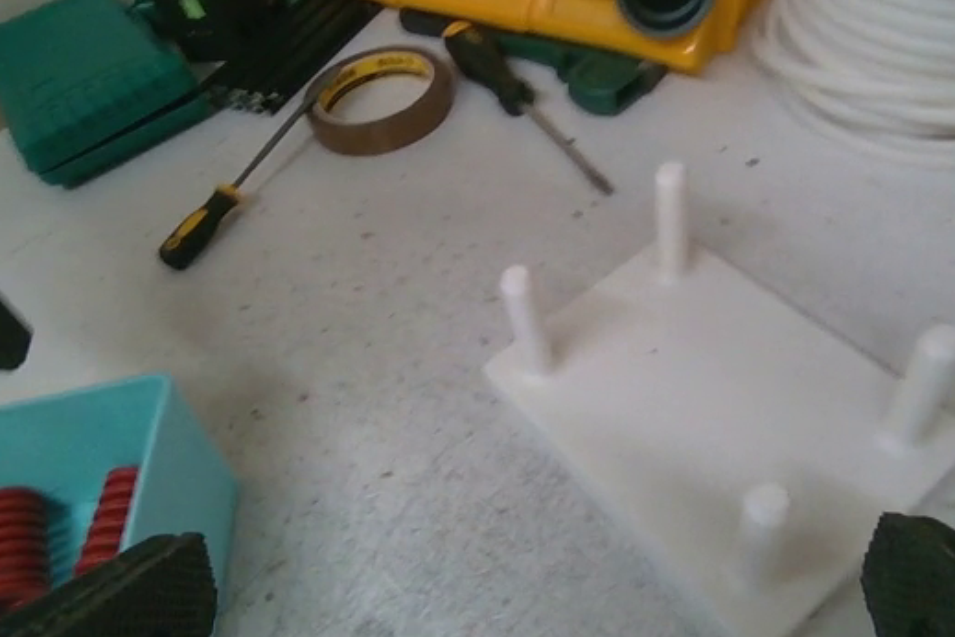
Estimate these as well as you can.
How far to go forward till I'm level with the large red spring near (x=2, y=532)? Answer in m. 0.148 metres.
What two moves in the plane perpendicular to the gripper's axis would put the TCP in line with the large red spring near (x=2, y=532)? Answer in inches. Left by 8.7 inches, down by 5.6 inches.
